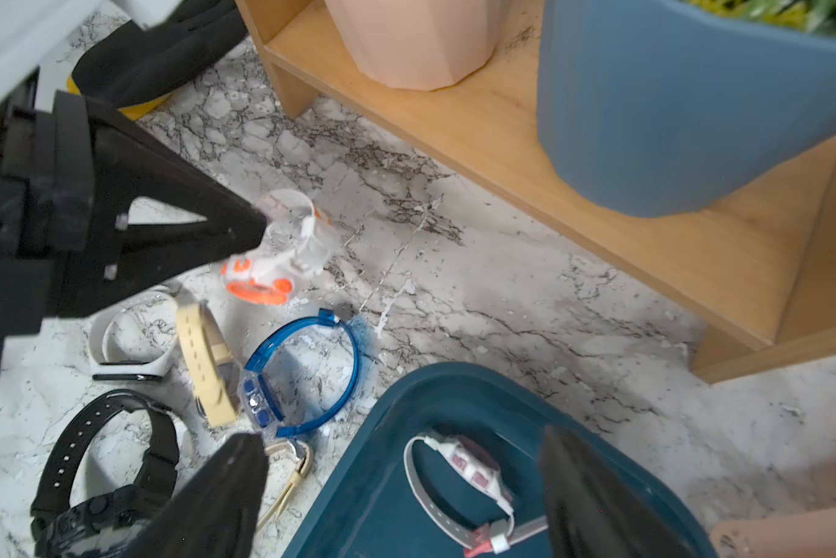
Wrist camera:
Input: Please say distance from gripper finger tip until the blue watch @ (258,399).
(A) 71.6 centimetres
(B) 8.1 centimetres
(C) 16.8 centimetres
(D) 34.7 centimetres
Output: (C) 16.8 centimetres
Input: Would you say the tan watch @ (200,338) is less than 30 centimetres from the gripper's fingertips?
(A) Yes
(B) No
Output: (A) Yes
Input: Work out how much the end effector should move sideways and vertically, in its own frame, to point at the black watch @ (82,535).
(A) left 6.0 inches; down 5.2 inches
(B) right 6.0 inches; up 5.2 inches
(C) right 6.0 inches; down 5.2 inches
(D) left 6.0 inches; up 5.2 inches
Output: (A) left 6.0 inches; down 5.2 inches
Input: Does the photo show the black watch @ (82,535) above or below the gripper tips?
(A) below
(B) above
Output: (A) below
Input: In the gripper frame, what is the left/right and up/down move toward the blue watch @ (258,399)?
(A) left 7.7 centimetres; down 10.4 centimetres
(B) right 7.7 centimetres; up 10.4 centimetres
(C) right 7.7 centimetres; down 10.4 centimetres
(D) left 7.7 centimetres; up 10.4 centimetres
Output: (A) left 7.7 centimetres; down 10.4 centimetres
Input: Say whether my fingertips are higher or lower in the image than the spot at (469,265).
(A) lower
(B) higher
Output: (A) lower
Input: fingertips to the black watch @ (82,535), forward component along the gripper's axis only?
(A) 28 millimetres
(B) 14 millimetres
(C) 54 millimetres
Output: (C) 54 millimetres
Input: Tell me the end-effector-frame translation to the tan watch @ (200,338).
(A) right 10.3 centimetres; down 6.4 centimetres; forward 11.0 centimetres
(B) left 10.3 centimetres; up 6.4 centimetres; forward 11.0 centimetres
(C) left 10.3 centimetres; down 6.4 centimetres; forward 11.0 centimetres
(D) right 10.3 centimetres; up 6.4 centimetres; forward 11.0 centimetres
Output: (C) left 10.3 centimetres; down 6.4 centimetres; forward 11.0 centimetres
